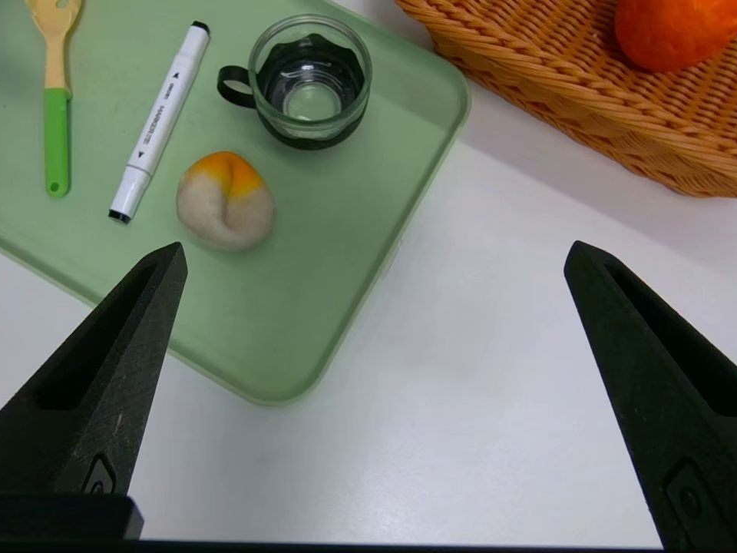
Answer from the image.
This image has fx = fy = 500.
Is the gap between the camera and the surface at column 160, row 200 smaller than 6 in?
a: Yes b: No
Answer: b
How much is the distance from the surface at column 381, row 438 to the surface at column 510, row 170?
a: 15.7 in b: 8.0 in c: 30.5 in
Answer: b
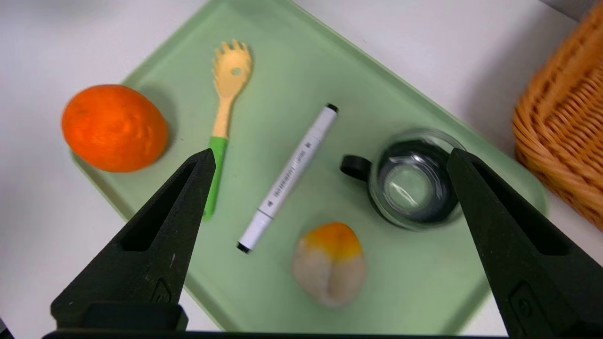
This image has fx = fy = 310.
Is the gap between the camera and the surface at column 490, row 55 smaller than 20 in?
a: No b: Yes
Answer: b
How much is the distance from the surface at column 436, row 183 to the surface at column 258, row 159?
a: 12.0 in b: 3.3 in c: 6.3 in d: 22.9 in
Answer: c
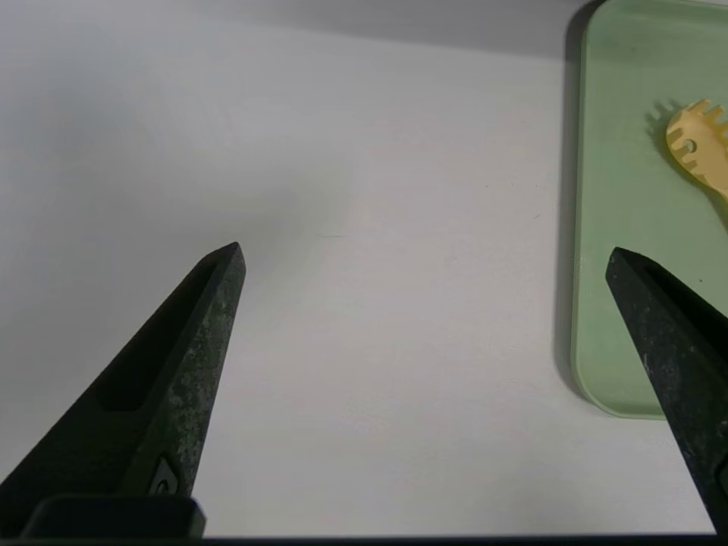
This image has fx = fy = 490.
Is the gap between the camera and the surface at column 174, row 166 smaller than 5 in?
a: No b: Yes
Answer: a
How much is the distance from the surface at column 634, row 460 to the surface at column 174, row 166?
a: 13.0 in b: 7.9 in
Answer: a
